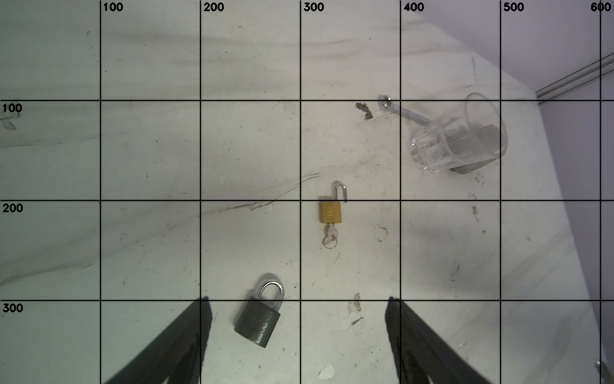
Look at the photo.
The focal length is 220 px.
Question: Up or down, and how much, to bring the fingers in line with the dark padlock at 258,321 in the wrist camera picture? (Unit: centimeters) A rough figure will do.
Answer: Down by 10 centimeters.

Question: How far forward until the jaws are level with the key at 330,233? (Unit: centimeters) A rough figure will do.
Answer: 14 centimeters.

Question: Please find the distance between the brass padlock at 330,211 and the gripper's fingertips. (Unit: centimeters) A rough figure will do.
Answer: 16 centimeters.

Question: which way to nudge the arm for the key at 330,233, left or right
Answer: Right.

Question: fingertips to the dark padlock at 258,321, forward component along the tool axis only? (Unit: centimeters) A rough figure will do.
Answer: 6 centimeters.

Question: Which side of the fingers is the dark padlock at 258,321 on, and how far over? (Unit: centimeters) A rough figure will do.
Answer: Left by 4 centimeters.

